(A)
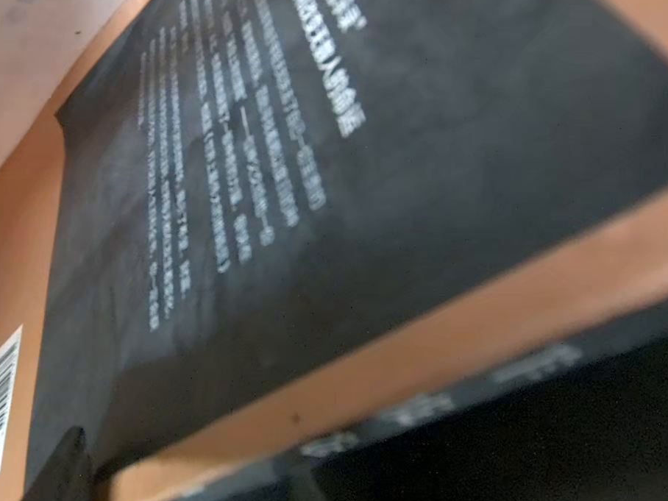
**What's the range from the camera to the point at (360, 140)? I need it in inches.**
Close to 3.4 in.

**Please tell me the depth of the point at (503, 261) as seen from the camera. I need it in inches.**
Its depth is about 2.8 in.

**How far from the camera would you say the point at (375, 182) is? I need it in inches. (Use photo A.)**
That's 3.2 in.

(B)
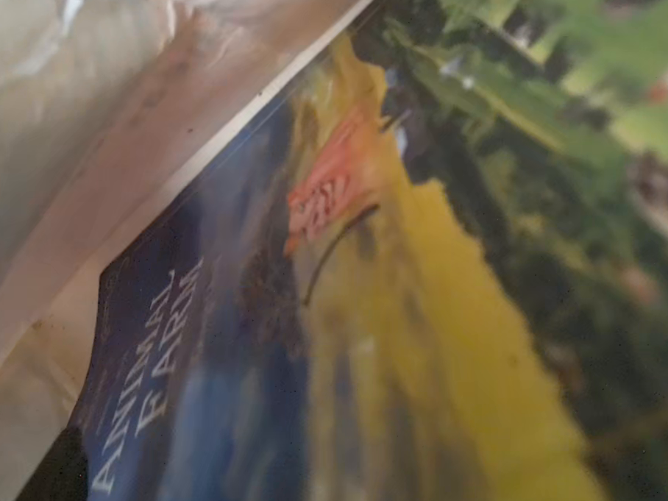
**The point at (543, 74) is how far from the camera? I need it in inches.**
I'd say 3.5 in.

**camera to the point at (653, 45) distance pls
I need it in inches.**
Roughly 3.2 in from the viewpoint.

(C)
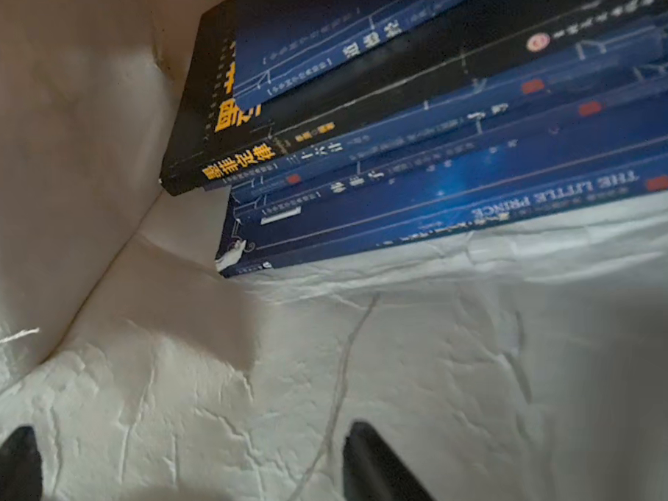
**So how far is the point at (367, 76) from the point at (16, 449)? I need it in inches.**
7.2 in

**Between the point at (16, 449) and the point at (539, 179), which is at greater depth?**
The farther one is the point at (539, 179).

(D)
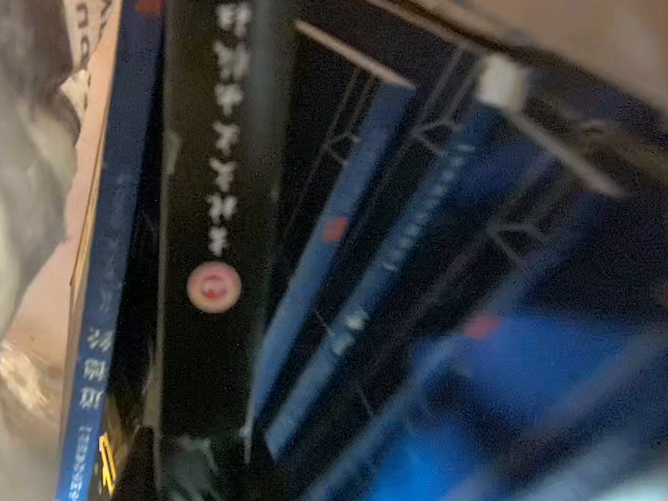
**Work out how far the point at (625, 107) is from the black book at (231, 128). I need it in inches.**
Around 3.4 in, point to point.

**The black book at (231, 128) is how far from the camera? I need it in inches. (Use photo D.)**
It's roughly 2.3 in from the lens.

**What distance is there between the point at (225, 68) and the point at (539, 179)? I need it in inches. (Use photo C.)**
Best guess: 6.4 in.

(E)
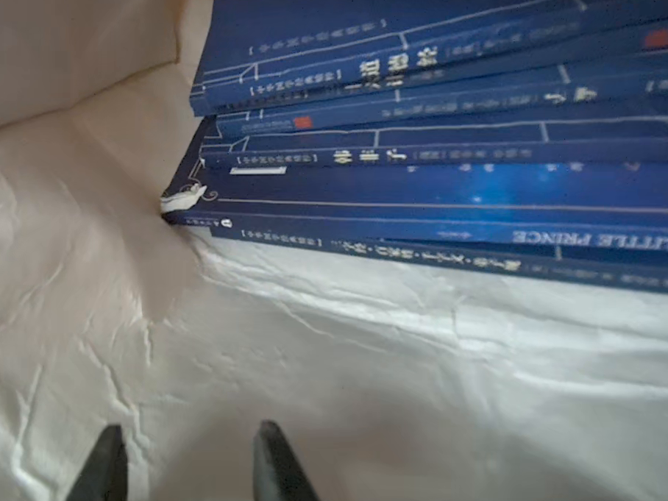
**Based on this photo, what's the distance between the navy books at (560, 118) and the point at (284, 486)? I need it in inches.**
The distance is about 4.9 in.

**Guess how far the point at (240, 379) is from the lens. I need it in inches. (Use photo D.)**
Maybe 2.9 in.

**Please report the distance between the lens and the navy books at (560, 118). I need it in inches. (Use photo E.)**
Roughly 6.3 in.

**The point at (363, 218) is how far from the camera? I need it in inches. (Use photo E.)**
The depth is 6.5 in.

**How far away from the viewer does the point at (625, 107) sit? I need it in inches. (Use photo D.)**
Looks like 4.5 in.

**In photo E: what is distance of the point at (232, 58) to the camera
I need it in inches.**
Roughly 6.9 in from the viewpoint.

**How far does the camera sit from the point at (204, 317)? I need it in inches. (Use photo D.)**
That's 2.7 in.

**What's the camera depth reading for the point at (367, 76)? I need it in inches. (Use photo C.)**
I'd say 8.4 in.

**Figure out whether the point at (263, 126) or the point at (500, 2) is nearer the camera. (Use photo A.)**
The point at (500, 2) is nearer.

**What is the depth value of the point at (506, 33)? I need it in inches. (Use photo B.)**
Looks like 3.7 in.

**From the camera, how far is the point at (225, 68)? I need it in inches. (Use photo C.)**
Its depth is about 10.7 in.

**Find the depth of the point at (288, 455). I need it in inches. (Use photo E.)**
The depth is 3.5 in.

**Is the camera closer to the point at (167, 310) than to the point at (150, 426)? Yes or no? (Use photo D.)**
yes

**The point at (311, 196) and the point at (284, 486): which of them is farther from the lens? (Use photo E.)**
The farther one is the point at (311, 196).

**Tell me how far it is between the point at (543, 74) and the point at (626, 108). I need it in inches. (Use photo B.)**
Somewhere around 0.5 in.

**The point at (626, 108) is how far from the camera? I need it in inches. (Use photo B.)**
I'd estimate 3.1 in.

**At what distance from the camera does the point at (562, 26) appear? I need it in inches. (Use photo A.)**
It's about 2.9 in away.

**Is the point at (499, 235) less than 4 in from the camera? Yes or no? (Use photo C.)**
no

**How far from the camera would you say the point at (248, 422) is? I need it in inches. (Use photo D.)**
Approximately 3.1 in.

